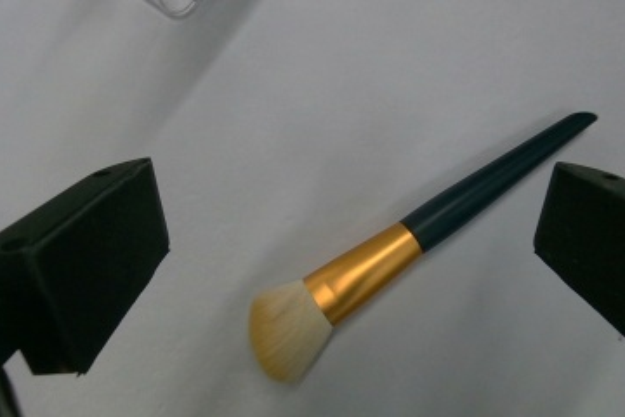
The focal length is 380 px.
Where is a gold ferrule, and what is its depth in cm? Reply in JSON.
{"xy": [356, 273], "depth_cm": 14.8}
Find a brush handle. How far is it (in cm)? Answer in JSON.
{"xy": [441, 216], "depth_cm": 15.4}
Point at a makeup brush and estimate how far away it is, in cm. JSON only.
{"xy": [297, 310], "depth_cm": 14.3}
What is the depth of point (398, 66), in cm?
17.5
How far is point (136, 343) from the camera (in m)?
0.157
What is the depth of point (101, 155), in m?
0.168
